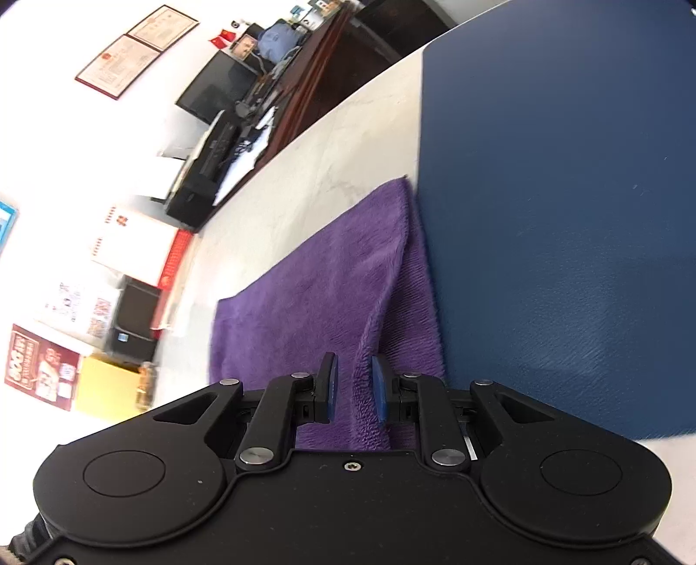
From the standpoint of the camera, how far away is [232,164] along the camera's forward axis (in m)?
0.94

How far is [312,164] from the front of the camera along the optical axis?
1.248 ft

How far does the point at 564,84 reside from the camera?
0.14 m

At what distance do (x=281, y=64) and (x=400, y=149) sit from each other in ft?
4.45

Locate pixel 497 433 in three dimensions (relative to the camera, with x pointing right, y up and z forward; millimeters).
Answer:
(34, -34, 65)

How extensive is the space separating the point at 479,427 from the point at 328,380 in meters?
0.05

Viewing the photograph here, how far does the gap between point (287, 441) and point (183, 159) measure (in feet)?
4.66

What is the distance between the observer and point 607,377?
9.1 cm

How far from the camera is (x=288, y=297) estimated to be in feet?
0.87

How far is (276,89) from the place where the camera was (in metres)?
1.04

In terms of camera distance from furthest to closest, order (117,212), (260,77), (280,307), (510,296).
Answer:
(260,77) > (117,212) > (280,307) > (510,296)

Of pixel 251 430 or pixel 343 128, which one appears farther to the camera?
pixel 343 128

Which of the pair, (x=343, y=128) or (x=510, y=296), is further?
(x=343, y=128)

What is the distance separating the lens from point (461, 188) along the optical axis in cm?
18.4

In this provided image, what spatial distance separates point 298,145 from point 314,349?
0.36 meters

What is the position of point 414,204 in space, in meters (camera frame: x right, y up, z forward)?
(0.042, 0.057, 0.210)

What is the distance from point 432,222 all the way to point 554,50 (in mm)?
168

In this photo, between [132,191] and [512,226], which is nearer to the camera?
[512,226]

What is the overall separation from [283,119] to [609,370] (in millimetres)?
878

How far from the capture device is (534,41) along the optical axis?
16.9cm

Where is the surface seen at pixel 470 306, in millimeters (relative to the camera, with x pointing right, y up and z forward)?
(59, -9, 153)

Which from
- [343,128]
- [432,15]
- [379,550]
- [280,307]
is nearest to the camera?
[379,550]

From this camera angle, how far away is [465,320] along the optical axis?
15.3cm
